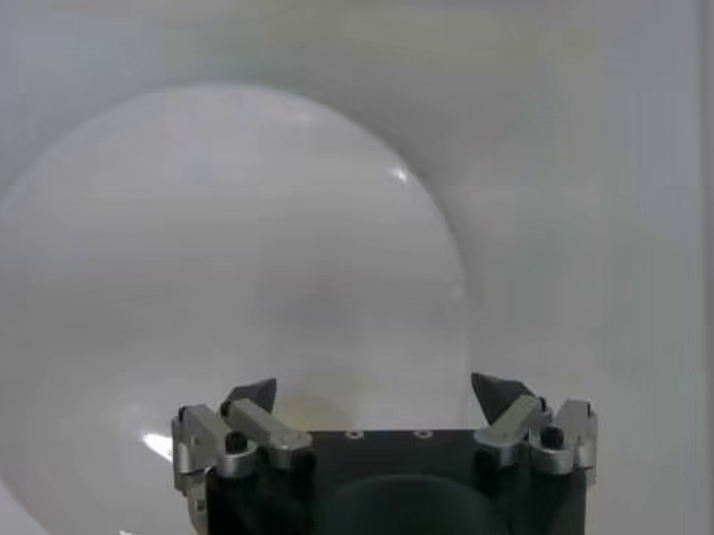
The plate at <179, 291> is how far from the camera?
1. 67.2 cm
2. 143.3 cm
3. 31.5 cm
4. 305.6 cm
3

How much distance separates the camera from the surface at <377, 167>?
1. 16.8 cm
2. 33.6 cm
2

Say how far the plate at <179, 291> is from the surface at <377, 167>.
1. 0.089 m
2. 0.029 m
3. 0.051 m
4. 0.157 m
4

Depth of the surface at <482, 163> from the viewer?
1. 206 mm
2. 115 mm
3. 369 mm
3

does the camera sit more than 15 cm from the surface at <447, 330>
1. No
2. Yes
2

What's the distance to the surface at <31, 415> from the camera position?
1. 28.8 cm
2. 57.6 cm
1

